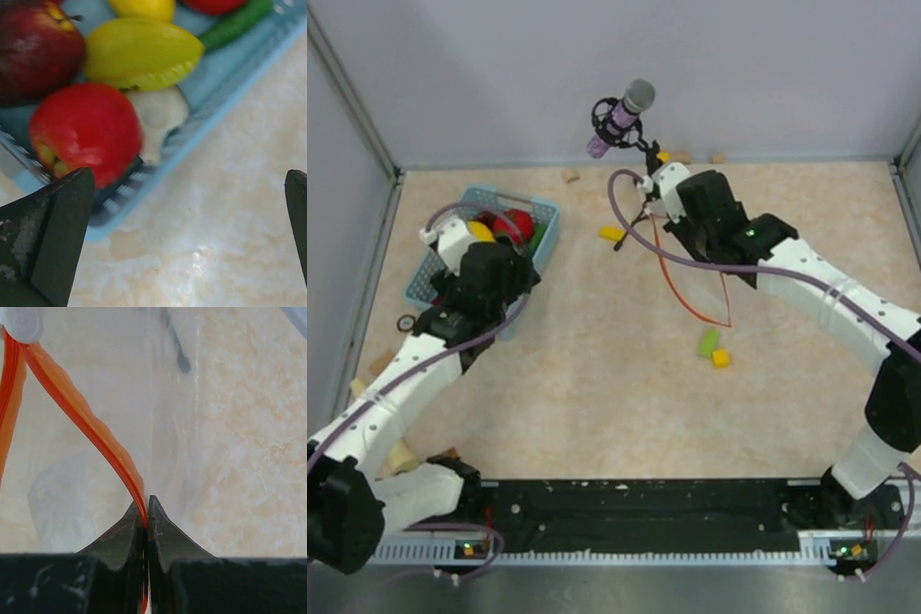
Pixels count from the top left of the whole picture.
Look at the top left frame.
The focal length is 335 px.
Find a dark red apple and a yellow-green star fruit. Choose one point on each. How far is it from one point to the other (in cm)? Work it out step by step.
Dark red apple: pixel (20, 46), depth ≈ 21.5 cm
Yellow-green star fruit: pixel (144, 51), depth ≈ 25.7 cm
Offset across the image ≈ 7.5 cm
Depth offset = 25.7 − 21.5 = 4.2 cm
Straight-line distance = √(offset across the image² + depth offset²) = √(7.5² + 4.2²) = 8.6 cm
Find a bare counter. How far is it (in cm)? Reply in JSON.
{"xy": [241, 260], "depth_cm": 32.3}
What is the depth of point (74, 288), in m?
0.276
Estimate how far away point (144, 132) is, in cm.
28.0
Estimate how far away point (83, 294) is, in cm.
27.7
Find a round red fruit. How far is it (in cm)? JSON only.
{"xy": [81, 132], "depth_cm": 21.8}
